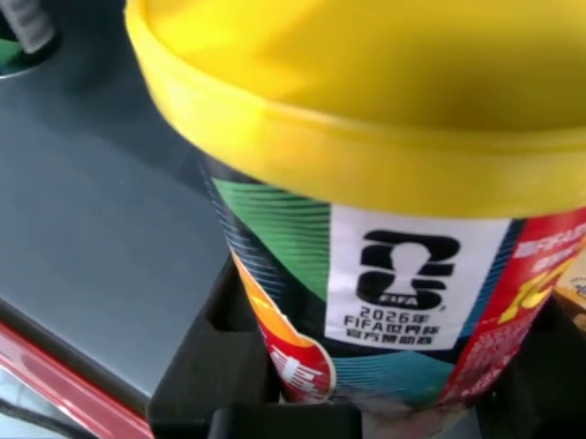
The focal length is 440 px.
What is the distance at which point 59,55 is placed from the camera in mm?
368

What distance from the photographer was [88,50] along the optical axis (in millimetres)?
371

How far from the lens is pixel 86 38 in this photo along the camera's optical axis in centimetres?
37.6

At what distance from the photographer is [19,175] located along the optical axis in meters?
0.31

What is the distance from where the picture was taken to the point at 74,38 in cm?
37.7

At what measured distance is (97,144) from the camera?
32.5 centimetres

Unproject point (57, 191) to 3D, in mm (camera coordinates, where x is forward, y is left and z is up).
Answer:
(305, 154, 18)

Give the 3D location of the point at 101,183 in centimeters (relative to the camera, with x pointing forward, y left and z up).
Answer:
(30.7, 12.7, 2.4)

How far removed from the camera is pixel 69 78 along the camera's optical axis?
357 millimetres

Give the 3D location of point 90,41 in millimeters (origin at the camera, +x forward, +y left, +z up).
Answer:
(375, 164, 147)

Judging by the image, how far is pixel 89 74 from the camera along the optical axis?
35.9 cm

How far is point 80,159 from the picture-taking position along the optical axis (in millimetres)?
319
